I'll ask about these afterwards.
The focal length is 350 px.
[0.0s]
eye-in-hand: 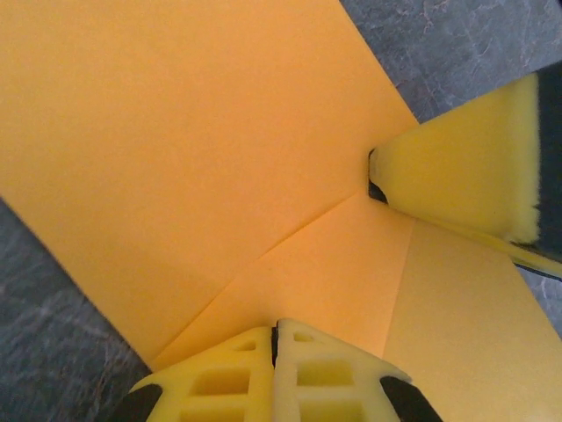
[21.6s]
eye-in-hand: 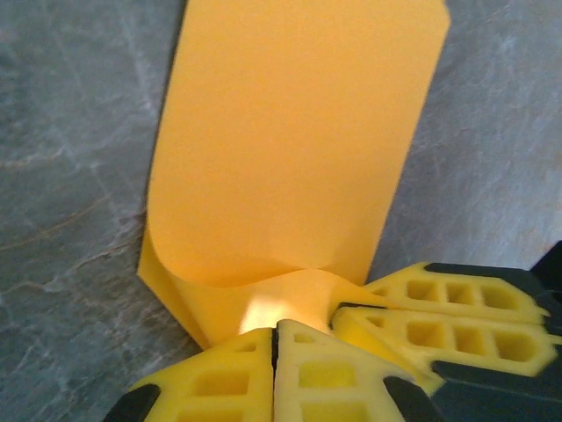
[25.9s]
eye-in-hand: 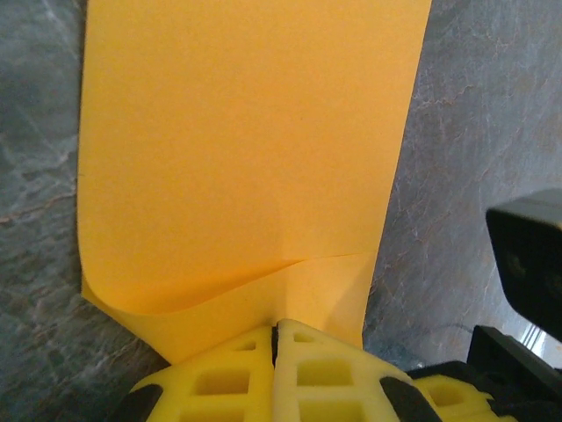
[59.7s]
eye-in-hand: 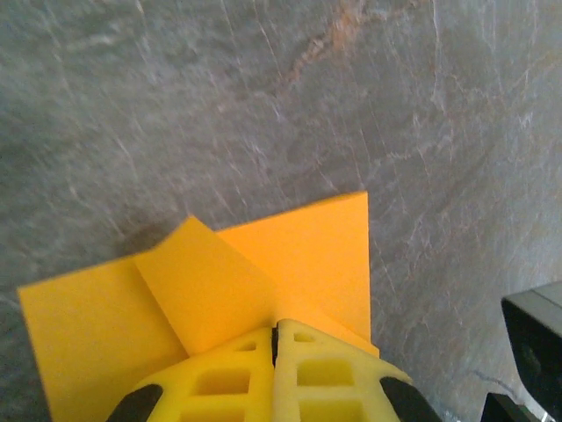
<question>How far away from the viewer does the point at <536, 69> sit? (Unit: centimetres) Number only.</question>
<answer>24.5</answer>
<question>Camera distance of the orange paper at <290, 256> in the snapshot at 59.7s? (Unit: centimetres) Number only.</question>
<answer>9.8</answer>
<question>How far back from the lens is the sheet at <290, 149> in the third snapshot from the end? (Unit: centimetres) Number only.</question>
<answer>9.8</answer>
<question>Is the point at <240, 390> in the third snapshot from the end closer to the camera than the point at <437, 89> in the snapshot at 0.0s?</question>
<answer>yes</answer>
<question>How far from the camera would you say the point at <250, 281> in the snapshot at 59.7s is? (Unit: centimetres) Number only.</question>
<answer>8.7</answer>
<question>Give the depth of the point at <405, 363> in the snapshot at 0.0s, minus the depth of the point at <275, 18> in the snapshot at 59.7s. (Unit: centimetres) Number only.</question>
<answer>3.9</answer>
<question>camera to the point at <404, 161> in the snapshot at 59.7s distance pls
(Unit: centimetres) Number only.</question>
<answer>13.4</answer>
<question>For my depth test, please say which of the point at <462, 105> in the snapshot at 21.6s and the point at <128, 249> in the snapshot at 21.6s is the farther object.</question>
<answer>point at <462, 105> in the snapshot at 21.6s</answer>
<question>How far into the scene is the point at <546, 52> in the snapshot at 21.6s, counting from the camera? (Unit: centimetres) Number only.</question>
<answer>27.9</answer>
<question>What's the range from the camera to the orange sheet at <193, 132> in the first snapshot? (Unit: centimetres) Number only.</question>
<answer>8.5</answer>
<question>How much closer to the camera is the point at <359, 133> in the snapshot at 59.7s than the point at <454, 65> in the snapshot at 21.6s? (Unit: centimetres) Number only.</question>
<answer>5.0</answer>
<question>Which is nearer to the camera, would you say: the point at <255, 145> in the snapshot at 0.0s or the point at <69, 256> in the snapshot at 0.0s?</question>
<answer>point at <69, 256> in the snapshot at 0.0s</answer>
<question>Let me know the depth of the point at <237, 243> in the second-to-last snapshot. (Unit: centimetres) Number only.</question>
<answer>8.1</answer>
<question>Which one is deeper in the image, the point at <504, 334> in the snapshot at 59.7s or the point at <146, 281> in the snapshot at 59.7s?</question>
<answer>point at <504, 334> in the snapshot at 59.7s</answer>
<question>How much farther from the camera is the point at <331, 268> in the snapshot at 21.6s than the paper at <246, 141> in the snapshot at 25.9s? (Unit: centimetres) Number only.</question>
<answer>4.7</answer>
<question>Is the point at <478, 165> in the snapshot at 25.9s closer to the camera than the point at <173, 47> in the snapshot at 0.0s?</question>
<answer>no</answer>
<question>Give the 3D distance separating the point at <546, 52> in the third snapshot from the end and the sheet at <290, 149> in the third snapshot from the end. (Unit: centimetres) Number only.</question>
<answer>30.4</answer>
